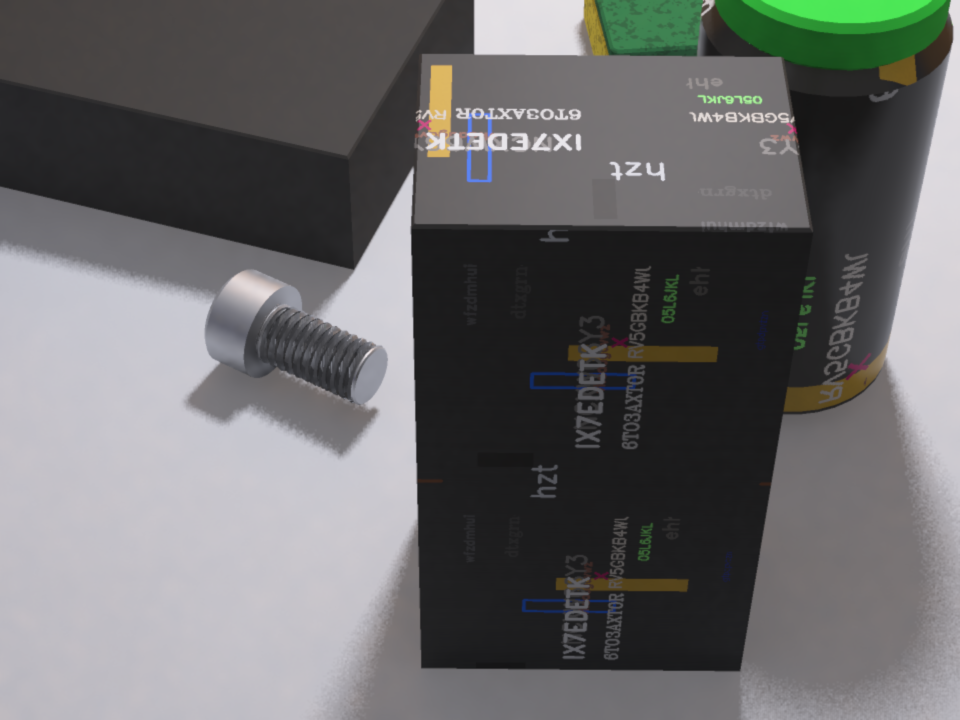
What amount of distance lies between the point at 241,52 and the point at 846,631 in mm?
279

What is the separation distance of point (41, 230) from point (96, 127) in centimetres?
4.5

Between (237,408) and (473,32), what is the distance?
0.195 meters

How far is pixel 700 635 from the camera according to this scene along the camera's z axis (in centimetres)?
53.6

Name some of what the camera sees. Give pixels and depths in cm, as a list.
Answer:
- bolt (289, 339): 60.8 cm

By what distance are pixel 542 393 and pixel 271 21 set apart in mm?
259

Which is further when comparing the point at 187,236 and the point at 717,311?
the point at 187,236

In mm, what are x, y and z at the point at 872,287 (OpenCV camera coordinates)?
(115, -21, 580)

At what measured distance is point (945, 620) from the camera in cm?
56.2

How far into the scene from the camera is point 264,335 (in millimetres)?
612

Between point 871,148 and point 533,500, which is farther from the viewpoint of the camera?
point 871,148

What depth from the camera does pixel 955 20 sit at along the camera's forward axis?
767 mm

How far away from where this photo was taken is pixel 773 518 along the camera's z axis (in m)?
0.588

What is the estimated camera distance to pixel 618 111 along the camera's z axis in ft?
1.518

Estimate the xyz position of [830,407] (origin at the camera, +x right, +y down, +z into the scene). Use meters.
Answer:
(0.108, 0.015, 0.611)

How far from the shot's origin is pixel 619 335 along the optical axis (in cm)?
45.7

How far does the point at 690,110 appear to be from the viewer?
0.463m

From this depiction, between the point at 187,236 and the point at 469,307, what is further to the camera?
the point at 187,236
